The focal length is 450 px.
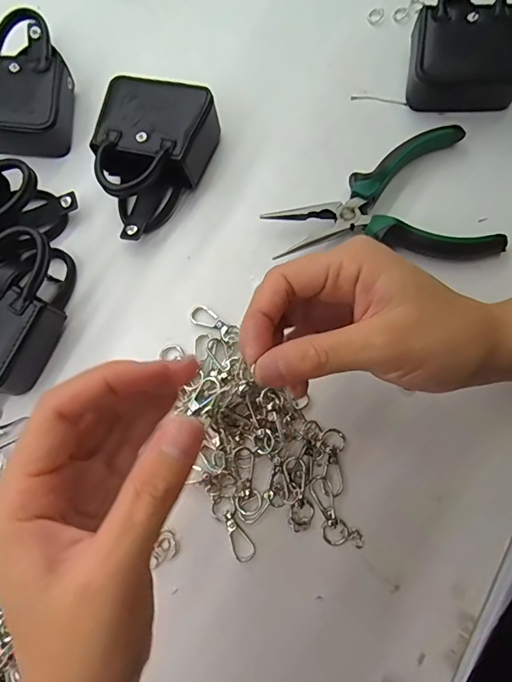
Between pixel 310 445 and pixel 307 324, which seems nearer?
pixel 307 324

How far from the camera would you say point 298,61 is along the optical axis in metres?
0.352

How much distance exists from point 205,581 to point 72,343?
0.176 m

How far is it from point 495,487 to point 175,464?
21.5cm

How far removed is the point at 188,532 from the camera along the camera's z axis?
27.3 cm

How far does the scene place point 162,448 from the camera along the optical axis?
0.151m

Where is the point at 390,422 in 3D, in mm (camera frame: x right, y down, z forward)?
(85, 52, 285)

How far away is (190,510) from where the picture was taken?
0.274 m

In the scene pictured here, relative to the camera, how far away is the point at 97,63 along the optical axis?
0.361 m

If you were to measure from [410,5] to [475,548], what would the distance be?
0.402 m

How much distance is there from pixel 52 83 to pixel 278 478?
0.314 m

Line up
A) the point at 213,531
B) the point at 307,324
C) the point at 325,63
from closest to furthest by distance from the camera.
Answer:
the point at 307,324, the point at 213,531, the point at 325,63

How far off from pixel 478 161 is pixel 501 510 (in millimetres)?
243

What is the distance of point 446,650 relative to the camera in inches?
9.87

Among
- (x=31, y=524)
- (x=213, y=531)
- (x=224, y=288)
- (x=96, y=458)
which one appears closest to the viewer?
(x=31, y=524)

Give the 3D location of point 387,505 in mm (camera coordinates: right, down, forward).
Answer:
(80, 101, 275)

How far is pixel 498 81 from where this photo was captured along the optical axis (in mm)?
304

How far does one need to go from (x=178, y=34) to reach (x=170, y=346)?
0.843 feet

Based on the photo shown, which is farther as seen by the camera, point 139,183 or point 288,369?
point 139,183

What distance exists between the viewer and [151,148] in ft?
0.983

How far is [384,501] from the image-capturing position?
0.276m

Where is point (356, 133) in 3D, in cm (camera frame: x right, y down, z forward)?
(7.5, -15.5, 33.8)

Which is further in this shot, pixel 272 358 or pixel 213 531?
pixel 213 531
